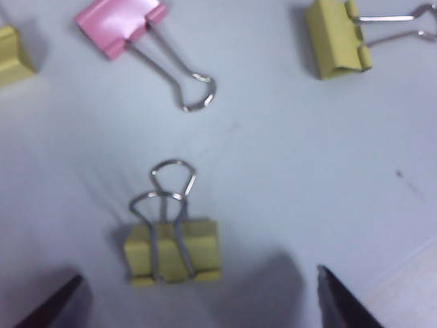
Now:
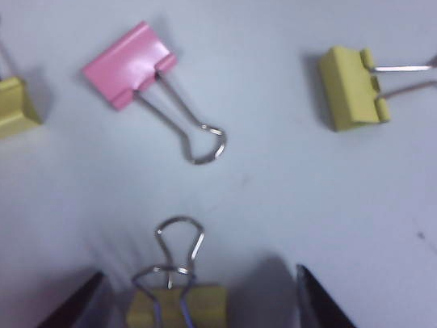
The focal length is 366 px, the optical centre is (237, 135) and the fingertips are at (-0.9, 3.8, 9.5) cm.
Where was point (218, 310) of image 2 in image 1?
[209, 239]
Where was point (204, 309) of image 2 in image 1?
[197, 237]
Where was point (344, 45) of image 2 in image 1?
out of view
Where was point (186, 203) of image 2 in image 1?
[178, 147]
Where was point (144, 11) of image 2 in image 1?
out of view
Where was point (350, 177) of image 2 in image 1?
[334, 121]
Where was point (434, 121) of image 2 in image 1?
[414, 68]
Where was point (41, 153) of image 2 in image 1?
[37, 99]
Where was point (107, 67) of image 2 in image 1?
[99, 16]
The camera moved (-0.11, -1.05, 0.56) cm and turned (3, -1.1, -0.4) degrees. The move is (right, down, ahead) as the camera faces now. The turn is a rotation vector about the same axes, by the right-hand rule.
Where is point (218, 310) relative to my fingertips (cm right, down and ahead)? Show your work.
Same point in image 1: (209, 239)
Lens distortion: small
Corrected for the turn = (209, 239) rotated by (-3, 1.1, 0.4) degrees = (215, 260)
Parallax in y = 260 − 310 = -50 px
Pixels from centre = 260 − 135 = 125 px
Depth = (focal length × move down − pixels from centre × move ahead) / parallax = (366 × (-1.05) − 125 × 0.56) / (-50) = (-384.3 − 70) / (-50) = -454.3 / (-50) = 9.1 cm
Right of the camera = (x − centre x) × depth / focal length = (218 − 237) × 9.1 / 366 = -0.5 cm
Down from the camera = (y − centre y) × depth / focal length = (310 − 135) × 9.1 / 366 = 4.4 cm
Offset = (right, down, depth) − fingertips = (-0.5, 4.4, 9.1) − (-0.9, 3.8, 9.5) = (0.4, 0.6, -0.4) cm
Between the fingers? yes
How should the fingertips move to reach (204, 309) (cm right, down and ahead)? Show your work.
Same point in image 1: (197, 237)
Lens distortion: small
Corrected for the turn = (197, 237) rotated by (-3, 1.1, 0.4) degrees = (203, 257)
Parallax in y = 257 − 309 = -52 px
Pixels from centre = 257 − 135 = 122 px
Depth = (focal length × move down − pixels from centre × move ahead) / parallax = (366 × (-1.05) − 122 × 0.56) / (-52) = (-384.3 − 68.32) / (-52) = -452.62 / (-52) = 8.7 cm
Right of the camera = (x − centre x) × depth / focal length = (204 − 237) × 8.7 / 366 = -0.8 cm
Down from the camera = (y − centre y) × depth / focal length = (309 − 135) × 8.7 / 366 = 4.1 cm
Offset = (right, down, depth) − fingertips = (-0.8, 4.1, 8.7) − (-0.9, 3.8, 9.5) = (0.1, 0.3, -0.8) cm
Between the fingers? yes
